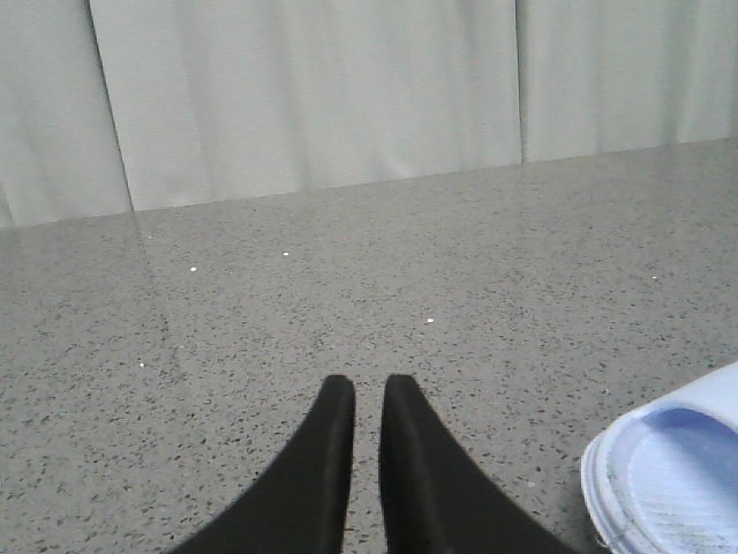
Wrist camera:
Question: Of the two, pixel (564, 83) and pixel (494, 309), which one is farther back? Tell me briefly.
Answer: That would be pixel (564, 83).

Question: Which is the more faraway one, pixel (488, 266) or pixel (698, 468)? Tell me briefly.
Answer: Pixel (488, 266) lies farther out.

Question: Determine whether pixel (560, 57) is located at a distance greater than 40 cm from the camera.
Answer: Yep.

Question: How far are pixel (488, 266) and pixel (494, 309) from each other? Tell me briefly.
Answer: roughly 6.4 cm

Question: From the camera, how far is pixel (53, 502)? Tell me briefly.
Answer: Depth: 23.0 cm.

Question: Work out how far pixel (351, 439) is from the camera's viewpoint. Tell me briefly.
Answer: It's 8.9 cm away.

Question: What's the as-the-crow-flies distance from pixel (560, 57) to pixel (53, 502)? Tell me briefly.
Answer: roughly 60.9 cm

